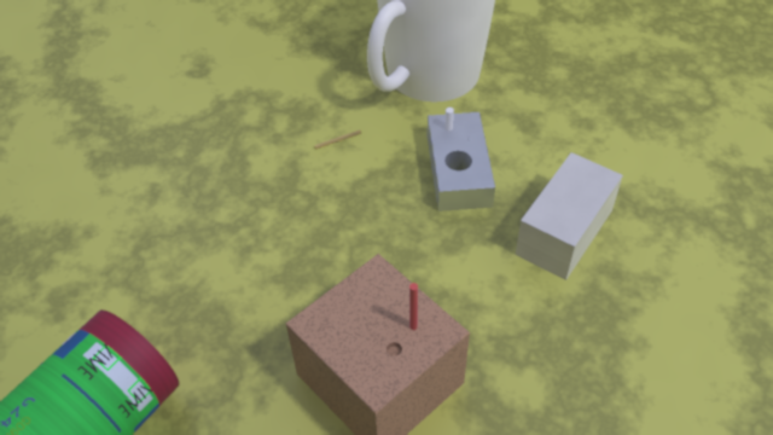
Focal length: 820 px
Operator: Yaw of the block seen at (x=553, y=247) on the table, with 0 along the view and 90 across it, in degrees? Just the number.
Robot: 36
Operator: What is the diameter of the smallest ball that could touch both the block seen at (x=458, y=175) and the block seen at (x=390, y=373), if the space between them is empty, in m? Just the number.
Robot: 0.082
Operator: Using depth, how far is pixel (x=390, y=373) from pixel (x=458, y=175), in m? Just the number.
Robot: 0.168
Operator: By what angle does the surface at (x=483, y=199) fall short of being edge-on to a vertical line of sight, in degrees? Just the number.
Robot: 0
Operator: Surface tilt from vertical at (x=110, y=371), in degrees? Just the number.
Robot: 61
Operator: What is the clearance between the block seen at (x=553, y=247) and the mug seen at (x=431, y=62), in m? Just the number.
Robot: 0.106
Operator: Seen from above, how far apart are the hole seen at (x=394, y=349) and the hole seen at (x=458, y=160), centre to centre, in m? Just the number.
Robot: 0.164
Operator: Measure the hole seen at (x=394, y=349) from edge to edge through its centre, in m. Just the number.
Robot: 0.008
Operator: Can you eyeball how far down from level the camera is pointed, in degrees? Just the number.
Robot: 51
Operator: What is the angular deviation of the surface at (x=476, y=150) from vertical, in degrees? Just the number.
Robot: 89
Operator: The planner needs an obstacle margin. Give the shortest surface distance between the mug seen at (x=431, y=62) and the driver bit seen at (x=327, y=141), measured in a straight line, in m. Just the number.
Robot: 0.032
